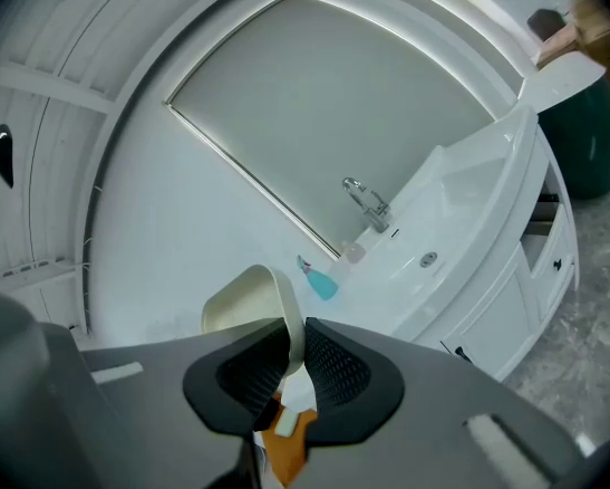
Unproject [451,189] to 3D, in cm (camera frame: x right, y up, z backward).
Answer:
(53.3, 19.6, -48.6)

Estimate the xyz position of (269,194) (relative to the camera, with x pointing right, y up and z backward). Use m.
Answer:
(-0.190, 0.266, -0.863)

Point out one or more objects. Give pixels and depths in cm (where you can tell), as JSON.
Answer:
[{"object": "soap dish", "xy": [254, 304], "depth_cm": 13.9}, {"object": "sink", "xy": [466, 237]}]

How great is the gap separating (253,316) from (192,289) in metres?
1.026

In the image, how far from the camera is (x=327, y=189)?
0.853 metres

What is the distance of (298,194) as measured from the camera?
87.5cm

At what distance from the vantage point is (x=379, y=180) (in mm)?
815

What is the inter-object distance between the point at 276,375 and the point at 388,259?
0.554 meters

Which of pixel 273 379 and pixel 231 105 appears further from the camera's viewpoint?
pixel 231 105

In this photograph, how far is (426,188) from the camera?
576 millimetres

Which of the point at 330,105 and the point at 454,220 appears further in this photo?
the point at 330,105

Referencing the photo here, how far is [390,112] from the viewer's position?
0.739 metres

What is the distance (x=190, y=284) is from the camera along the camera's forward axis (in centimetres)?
89.8

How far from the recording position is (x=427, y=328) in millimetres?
257

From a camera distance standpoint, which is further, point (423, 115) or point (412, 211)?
point (423, 115)

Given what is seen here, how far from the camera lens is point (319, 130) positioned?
0.804 metres

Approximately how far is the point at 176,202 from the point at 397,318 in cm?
112.9

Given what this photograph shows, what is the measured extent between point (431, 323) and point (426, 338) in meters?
0.041
